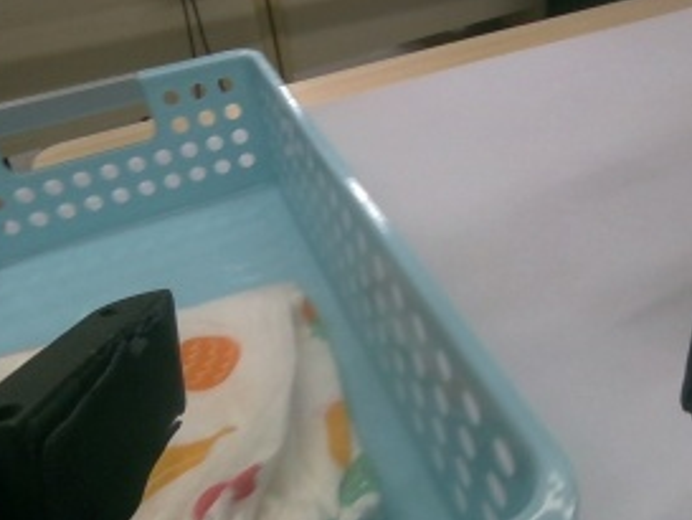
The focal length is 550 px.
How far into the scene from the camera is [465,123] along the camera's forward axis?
393 millimetres

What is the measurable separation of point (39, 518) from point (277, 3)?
1559 millimetres

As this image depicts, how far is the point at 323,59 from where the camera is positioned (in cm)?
159.5

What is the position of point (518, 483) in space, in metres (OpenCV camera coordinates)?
(0.040, 0.052, 0.124)

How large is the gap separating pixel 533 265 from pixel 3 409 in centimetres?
25.3

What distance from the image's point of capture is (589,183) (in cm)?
32.4

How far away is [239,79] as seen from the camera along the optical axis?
31.1cm

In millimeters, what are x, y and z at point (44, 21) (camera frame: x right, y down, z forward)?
(-650, -515, 1239)

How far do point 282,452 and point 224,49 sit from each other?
1.420m

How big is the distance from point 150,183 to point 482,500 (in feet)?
0.851

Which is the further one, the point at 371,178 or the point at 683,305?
the point at 371,178

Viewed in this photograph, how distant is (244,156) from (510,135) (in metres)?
0.180

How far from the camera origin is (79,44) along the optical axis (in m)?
1.289

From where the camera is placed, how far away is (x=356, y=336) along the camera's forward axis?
24.5cm

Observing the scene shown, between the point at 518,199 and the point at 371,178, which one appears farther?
the point at 371,178

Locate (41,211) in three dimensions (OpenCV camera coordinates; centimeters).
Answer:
(-16.9, -2.7, 31.6)

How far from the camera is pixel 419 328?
160mm

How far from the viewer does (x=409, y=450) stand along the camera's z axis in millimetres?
203

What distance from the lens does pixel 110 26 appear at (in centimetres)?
129.4

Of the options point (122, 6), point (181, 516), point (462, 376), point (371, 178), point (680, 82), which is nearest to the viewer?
point (462, 376)

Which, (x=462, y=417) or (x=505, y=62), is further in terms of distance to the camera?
(x=505, y=62)

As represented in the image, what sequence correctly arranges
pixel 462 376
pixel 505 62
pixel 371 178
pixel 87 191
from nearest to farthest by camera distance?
1. pixel 462 376
2. pixel 87 191
3. pixel 371 178
4. pixel 505 62

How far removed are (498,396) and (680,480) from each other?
4.46 inches
